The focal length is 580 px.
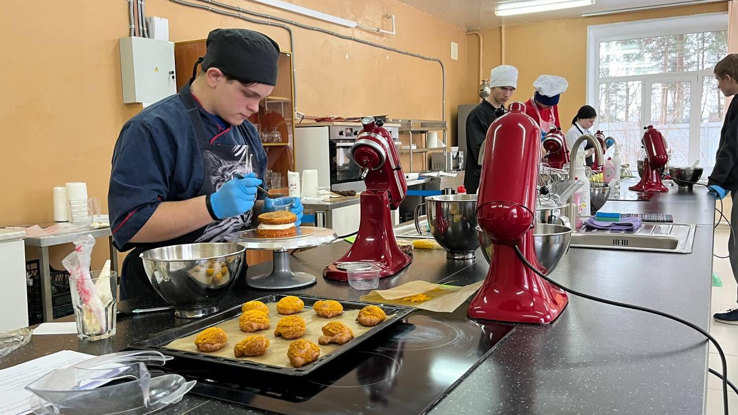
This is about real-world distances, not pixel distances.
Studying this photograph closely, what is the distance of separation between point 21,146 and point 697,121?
8316 millimetres

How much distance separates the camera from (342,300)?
1.26m

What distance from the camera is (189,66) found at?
13.3ft

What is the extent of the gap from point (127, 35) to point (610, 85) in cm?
722

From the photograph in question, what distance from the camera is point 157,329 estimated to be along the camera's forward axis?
1178mm

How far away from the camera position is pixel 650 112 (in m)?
8.52

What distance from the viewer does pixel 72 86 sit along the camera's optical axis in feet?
11.8

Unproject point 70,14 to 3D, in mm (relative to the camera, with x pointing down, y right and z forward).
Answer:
(-1189, -1837, 3556)

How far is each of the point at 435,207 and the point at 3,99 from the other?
2.73 meters

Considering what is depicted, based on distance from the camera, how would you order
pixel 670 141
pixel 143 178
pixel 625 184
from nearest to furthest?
pixel 143 178
pixel 625 184
pixel 670 141

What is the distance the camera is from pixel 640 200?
374 centimetres

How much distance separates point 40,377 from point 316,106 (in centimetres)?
502

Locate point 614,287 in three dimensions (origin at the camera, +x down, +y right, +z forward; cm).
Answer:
(20, 62, 146)

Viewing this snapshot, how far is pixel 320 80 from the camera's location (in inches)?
229

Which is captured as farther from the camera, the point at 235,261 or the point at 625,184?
the point at 625,184

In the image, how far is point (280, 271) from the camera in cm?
156

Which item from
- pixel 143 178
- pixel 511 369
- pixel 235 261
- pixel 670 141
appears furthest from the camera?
pixel 670 141

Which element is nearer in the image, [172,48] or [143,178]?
[143,178]

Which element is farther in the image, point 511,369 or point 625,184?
point 625,184

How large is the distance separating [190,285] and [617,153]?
12.3 feet

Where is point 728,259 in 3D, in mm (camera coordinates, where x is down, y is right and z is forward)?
(574, 3938, 6338)

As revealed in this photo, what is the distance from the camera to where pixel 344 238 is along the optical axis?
229 cm

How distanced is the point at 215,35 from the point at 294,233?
0.64 meters
